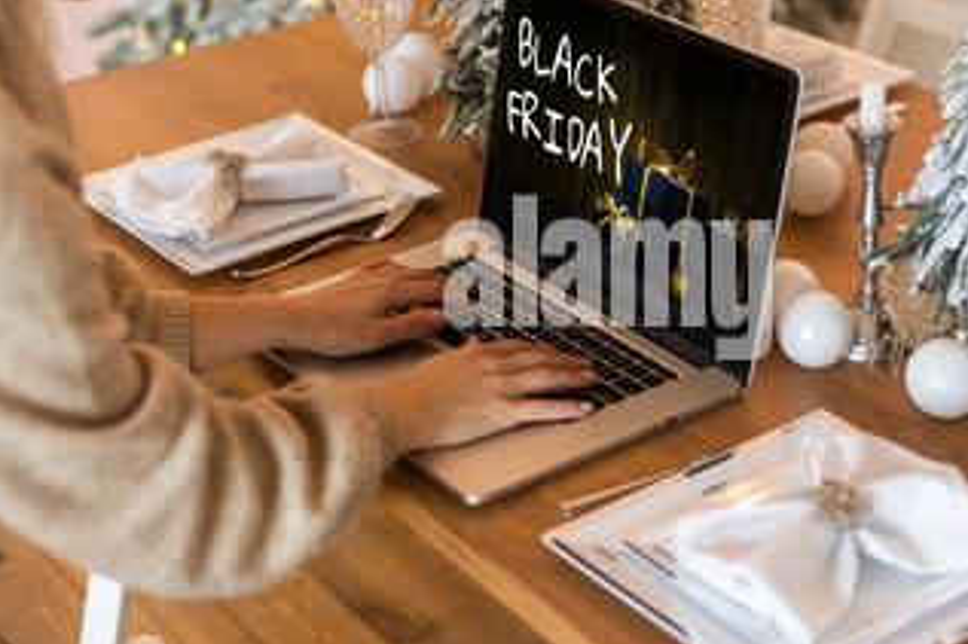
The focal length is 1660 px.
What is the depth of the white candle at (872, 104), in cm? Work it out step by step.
Opposite edges: (873, 82), (873, 133)
Actual span ≈ 4.4 cm
Apparent span = 133 − 82 = 51 px
Distance from the camera = focal length × actual span / apparent span = 1660 × 4.4 / 51 = 143.2 cm
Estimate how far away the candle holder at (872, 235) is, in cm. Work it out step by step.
Opposite edges: (873, 130), (873, 365)
Actual span ≈ 20.7 cm
Apparent span = 365 − 130 = 235 px
Distance from the camera = focal length × actual span / apparent span = 1660 × 20.7 / 235 = 146.2 cm
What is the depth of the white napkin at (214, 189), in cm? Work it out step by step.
Opposite edges: (115, 209), (344, 163)
Actual span ≈ 23.8 cm
Apparent span = √((344 − 115)² + (209 − 163)²) = 234 px
Distance from the camera = focal length × actual span / apparent span = 1660 × 23.8 / 234 = 168.8 cm
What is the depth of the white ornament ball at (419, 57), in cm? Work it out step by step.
Opposite edges: (398, 40), (439, 86)
Actual span ≈ 7.3 cm
Apparent span = √((439 − 398)² + (86 − 40)²) = 62 px
Distance from the camera = focal length × actual span / apparent span = 1660 × 7.3 / 62 = 195.5 cm
